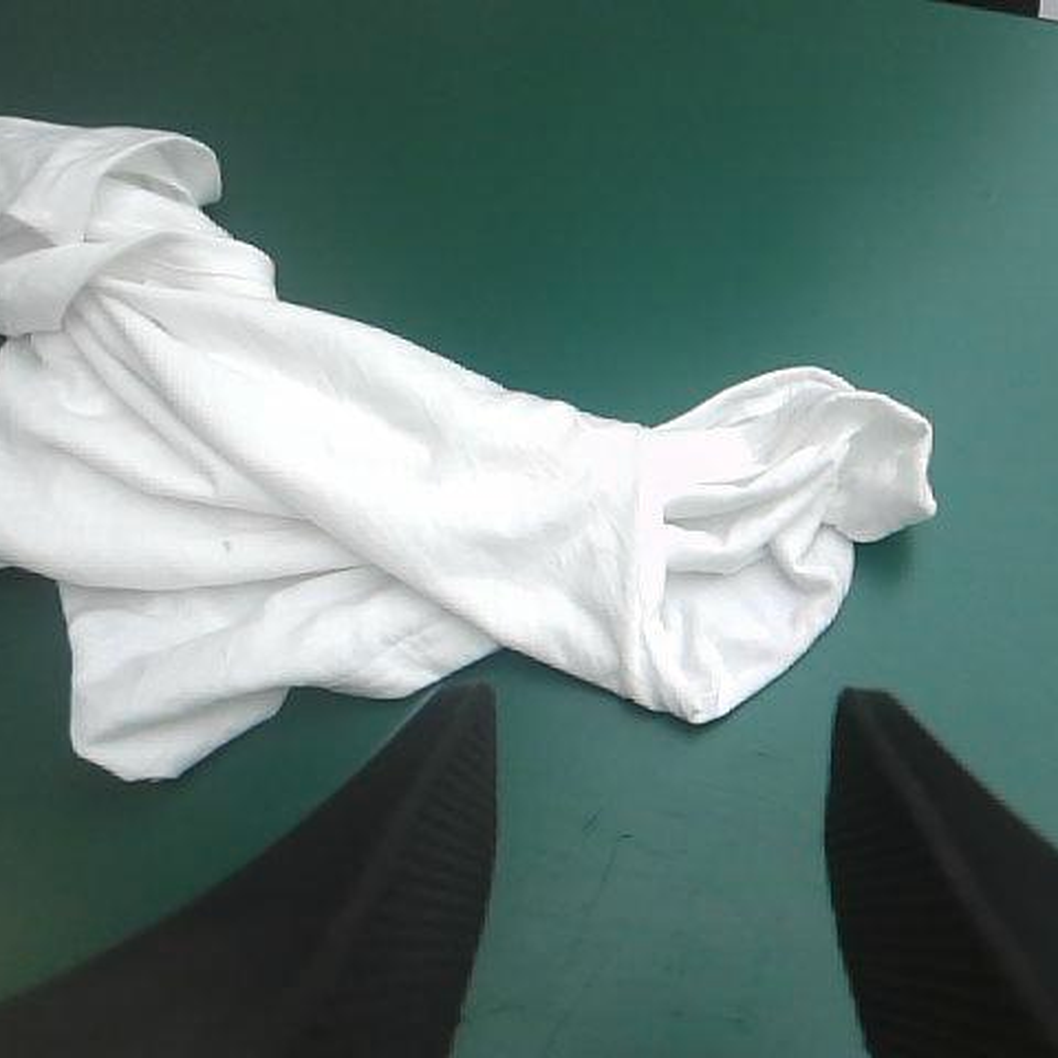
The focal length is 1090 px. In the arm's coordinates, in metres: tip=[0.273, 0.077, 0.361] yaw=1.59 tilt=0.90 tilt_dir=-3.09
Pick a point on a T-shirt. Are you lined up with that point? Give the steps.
T-shirt: pixel (325, 508)
Spot straight below the gripper: (681, 1009)
Error right in the picture ~ -0.147 m
Error up in the picture ~ 0.186 m
Picture right, in the arm's axes = (cos(yaw), sin(yaw)) = (cos(1.59), sin(1.59)) = (-0.019, 1.000)
Picture up, in the arm's axes = (-sin(yaw), cos(yaw)) = (-1.000, -0.019)
Move = error right * picture right + error up * picture up = -0.147 * (-0.019, 1.000) + 0.186 * (-1.000, -0.019) = (-0.183, -0.151) m
Target = tip + move = (0.273, 0.077) + (-0.183, -0.151) = (0.090, -0.074) m
Distance to move = sqrt((-0.183)**2 + (-0.151)**2) = 0.237 m
Lined up (within 0.02 m)? 0.237 >= 0.02, so no
